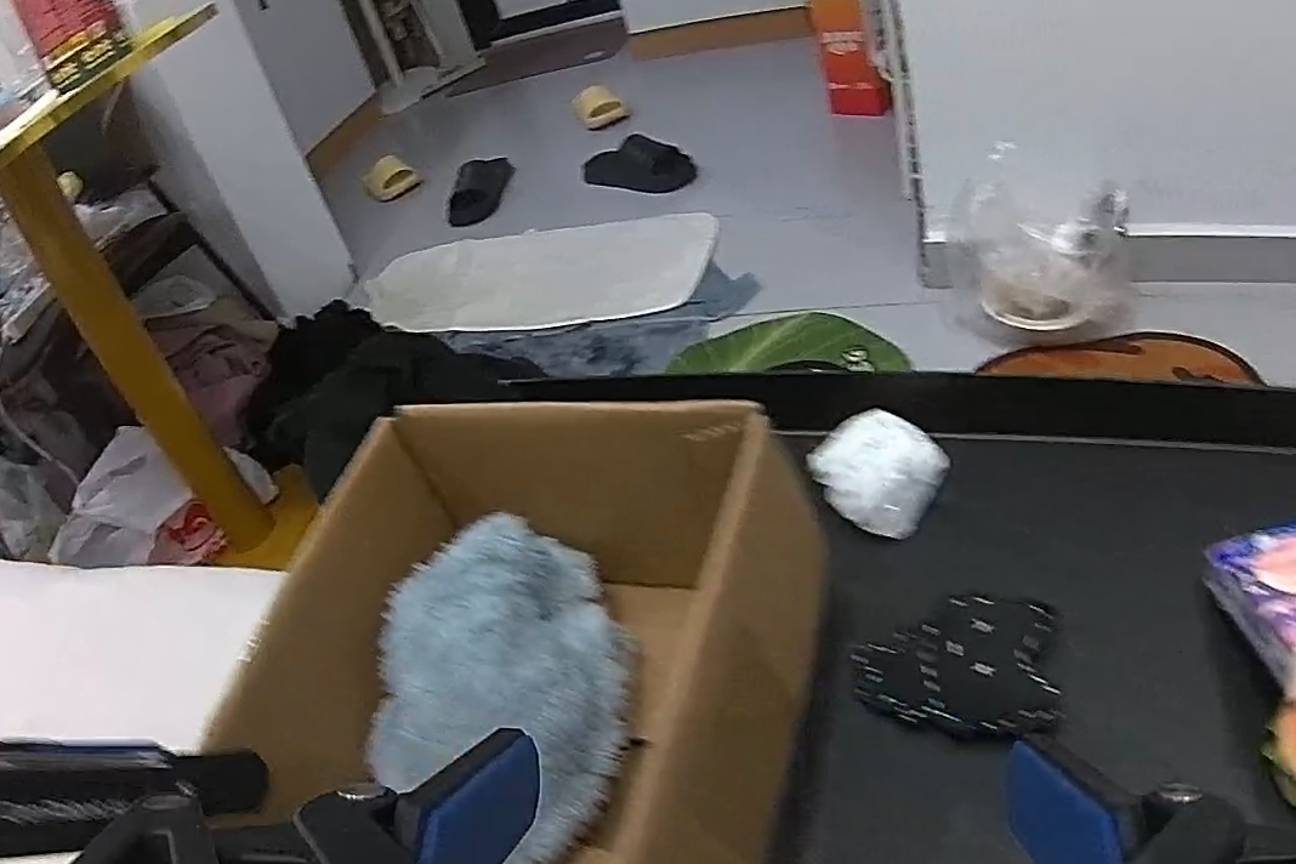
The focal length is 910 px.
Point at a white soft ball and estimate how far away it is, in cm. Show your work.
Pixel: (876, 484)
Edges: (823, 439), (929, 503)
Span in the image = sqrt((929 - 823)^2 + (503 - 439)^2) = 124 px
Real span: about 4.9 cm
Distance from the camera = focal length * real span / span in the image = 910 * 4.9 / 124 = 36.0 cm
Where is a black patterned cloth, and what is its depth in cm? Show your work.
Pixel: (958, 668)
Edges: (851, 667), (1047, 667)
Span in the image = 1047 - 851 = 196 px
Real span: about 6.8 cm
Distance from the camera = focal length * real span / span in the image = 910 * 6.8 / 196 = 31.6 cm
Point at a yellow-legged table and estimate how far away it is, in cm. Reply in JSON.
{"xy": [128, 333], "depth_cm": 85.0}
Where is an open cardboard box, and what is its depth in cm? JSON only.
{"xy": [771, 602], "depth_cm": 26.5}
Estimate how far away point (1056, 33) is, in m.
0.931
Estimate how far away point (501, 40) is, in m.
2.628
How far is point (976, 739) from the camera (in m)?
0.290
